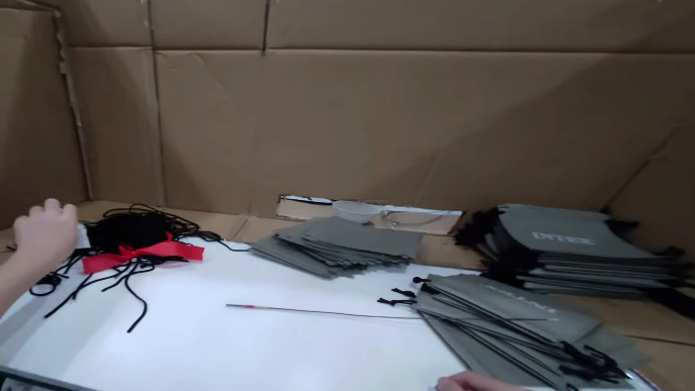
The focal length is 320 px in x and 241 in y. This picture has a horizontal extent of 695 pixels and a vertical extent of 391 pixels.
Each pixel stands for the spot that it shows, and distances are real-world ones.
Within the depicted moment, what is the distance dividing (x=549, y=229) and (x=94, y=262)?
32.14 inches

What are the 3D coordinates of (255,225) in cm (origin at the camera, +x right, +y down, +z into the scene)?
(-20.3, 8.6, 71.2)

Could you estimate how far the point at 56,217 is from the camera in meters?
0.328

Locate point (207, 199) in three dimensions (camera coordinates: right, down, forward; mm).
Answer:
(-333, 2, 742)

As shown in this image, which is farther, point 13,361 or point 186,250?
point 186,250

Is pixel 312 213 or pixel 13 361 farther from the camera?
pixel 312 213

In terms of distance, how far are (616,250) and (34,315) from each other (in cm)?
92.6

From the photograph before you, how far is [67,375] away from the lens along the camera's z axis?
0.694 ft

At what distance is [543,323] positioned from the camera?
0.458m

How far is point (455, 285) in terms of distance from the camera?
0.542 metres

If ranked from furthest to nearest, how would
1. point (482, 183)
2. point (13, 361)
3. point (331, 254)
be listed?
point (482, 183), point (331, 254), point (13, 361)

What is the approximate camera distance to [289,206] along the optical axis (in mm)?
804

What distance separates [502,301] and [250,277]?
0.361 meters

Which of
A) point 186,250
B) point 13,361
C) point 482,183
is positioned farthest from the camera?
point 482,183

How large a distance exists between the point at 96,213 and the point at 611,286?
98.6 cm

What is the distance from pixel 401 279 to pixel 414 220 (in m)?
0.388

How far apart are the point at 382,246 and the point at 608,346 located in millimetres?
320

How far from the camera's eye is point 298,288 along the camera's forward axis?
1.557 ft

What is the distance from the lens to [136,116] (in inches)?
26.22

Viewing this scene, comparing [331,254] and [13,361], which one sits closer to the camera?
[13,361]

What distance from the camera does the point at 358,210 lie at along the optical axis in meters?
0.853

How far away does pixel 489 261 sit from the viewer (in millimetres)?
686

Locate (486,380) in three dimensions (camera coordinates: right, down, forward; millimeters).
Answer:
(123, 217, 297)
